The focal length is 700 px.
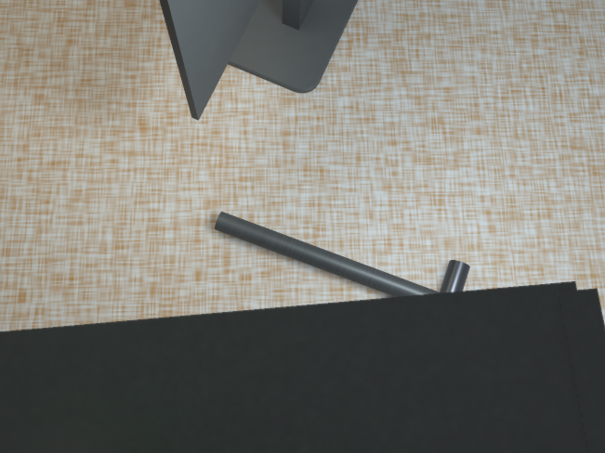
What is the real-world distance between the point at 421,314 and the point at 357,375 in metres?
0.03

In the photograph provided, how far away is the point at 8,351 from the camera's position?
252 mm

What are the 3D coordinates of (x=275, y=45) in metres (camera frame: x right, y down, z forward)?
(-0.036, -0.243, 0.938)

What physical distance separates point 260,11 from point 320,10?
0.08 meters

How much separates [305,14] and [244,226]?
0.31 metres

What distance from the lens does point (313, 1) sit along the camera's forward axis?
0.96 metres

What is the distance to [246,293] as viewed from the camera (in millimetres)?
860

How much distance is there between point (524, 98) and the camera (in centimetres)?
94.4

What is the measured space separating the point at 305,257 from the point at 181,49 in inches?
12.83

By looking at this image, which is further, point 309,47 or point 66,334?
point 309,47

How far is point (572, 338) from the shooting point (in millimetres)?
261

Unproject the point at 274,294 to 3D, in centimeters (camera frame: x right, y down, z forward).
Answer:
(-3.4, 8.4, 86.1)

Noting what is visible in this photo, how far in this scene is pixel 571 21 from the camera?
97.7cm

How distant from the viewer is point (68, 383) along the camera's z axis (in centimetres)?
25.0

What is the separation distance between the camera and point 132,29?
3.108 feet
